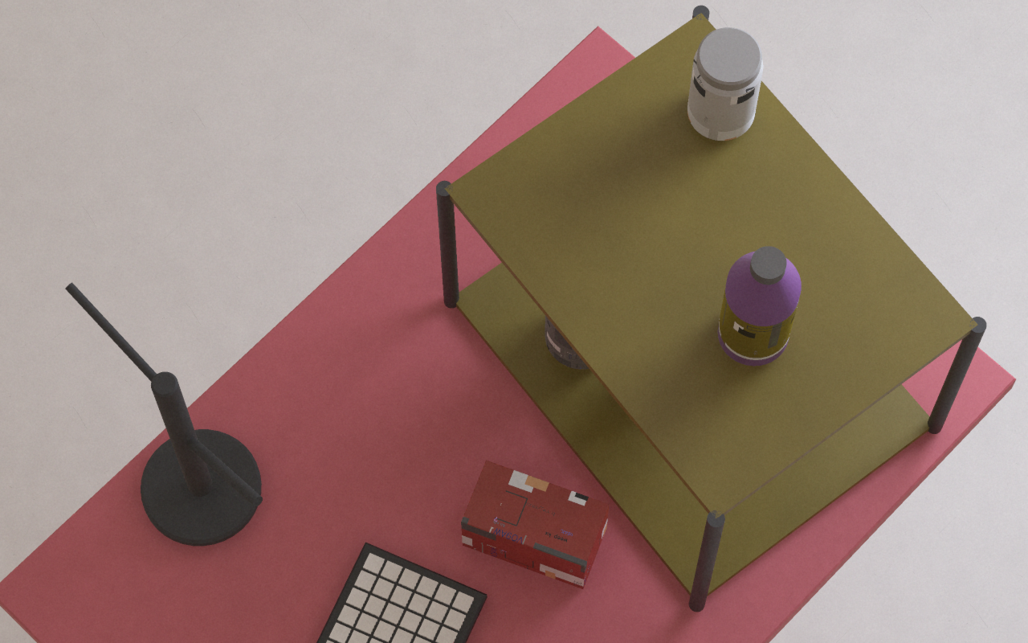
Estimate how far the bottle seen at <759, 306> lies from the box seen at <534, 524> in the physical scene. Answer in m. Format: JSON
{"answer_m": 0.38}
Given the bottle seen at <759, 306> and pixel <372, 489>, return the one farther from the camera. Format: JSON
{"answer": "pixel <372, 489>"}
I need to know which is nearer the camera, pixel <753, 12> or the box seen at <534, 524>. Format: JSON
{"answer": "box seen at <534, 524>"}
